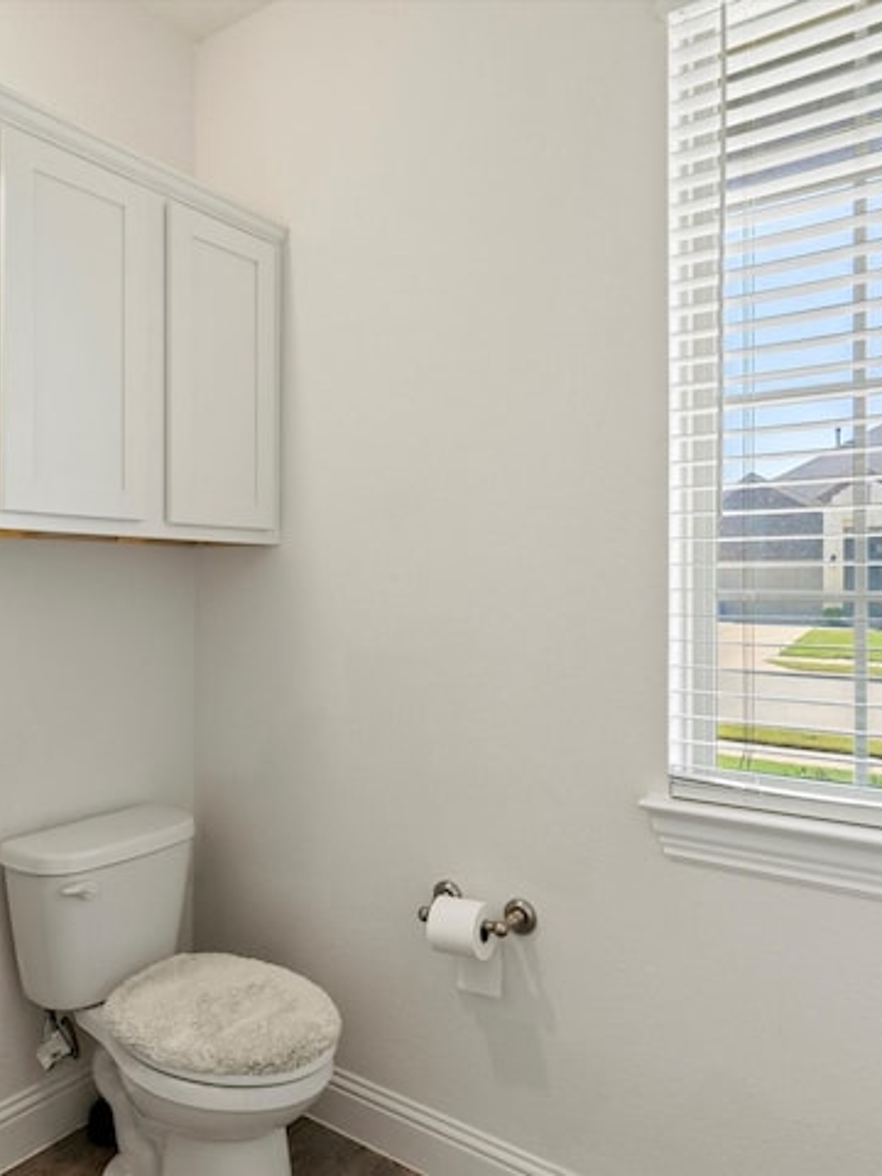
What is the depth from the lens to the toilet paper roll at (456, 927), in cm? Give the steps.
Edge pixels: (426, 938), (499, 939)
True size across the view ≈ 14.2 cm
Size in pixels = √((499 - 426)² + (939 - 938)²) = 73 px
Focal length ≈ 870 px
Depth = focal length · true size / size in pixels = 870 · 14.2 / 73 = 169.2 cm
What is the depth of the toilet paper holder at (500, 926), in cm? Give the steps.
Edge pixels: (423, 905), (532, 933)
True size across the view ≈ 22.4 cm
Size in pixels = √((532 - 423)² + (933 - 905)²) = 113 px
Depth = focal length · true size / size in pixels = 870 · 22.4 / 113 = 172.5 cm
